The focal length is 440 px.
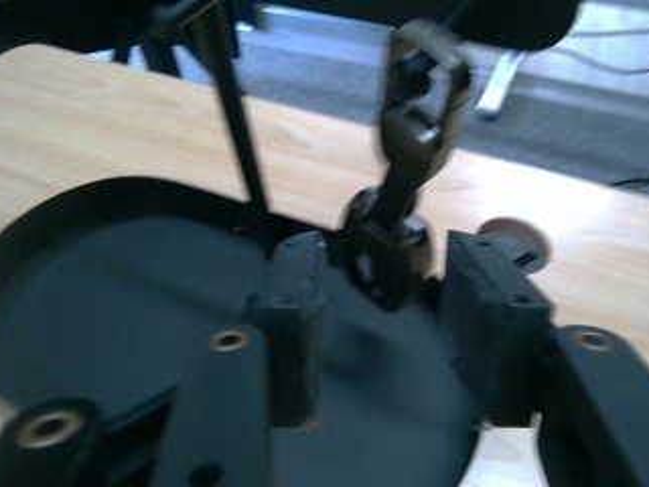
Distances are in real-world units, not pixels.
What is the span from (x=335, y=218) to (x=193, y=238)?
0.099m

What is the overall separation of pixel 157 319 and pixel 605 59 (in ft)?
6.444

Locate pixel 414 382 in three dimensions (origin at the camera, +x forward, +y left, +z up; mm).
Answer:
(233, -48, -74)

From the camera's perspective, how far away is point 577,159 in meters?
1.306

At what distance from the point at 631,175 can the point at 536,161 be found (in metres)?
0.274

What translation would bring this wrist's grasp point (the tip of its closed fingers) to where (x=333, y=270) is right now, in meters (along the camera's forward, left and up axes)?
(0.169, 0.008, -0.011)

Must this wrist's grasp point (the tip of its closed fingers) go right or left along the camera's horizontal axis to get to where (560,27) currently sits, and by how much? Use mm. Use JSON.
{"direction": "right", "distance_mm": 46}

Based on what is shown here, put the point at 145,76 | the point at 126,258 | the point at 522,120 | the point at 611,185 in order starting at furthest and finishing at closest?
1. the point at 522,120
2. the point at 611,185
3. the point at 145,76
4. the point at 126,258

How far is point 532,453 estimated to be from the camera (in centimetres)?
20.9

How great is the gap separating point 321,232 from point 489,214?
12.6 cm

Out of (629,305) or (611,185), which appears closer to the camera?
(629,305)

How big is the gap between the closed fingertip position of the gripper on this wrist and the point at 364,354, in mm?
145

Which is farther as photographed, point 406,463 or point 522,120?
point 522,120

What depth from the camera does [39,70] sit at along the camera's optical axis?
18.25 inches

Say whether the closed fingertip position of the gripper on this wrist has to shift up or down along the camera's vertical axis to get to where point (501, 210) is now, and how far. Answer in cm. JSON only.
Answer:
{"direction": "up", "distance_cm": 3.0}

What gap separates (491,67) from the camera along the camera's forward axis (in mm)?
1606

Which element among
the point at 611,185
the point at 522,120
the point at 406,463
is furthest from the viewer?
the point at 522,120

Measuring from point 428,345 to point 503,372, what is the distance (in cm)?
17.7

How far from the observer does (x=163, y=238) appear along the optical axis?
1.005 ft

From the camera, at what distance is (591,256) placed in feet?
0.926

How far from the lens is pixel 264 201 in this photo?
25.0 cm

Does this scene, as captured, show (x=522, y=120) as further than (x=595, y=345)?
Yes

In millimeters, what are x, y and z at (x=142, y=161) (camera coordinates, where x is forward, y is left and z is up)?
(365, 147, 67)

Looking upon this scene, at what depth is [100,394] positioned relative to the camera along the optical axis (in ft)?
0.787

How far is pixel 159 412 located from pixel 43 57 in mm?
543

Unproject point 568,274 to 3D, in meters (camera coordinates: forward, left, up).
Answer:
(0.274, -0.156, -0.020)

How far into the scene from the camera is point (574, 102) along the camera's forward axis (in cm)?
148.0
